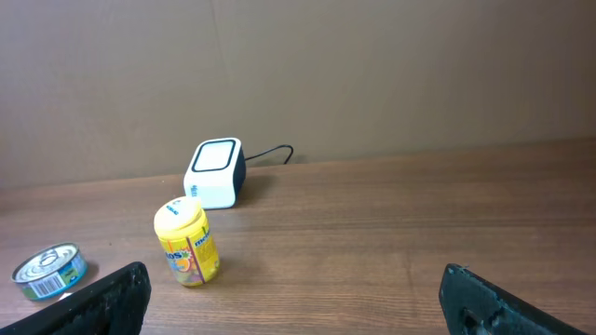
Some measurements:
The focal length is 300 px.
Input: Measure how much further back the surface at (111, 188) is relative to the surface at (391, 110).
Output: 9.4 centimeters behind.
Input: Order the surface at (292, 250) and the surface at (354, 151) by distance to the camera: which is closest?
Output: The surface at (292, 250).
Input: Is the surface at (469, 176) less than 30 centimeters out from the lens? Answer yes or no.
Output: No.
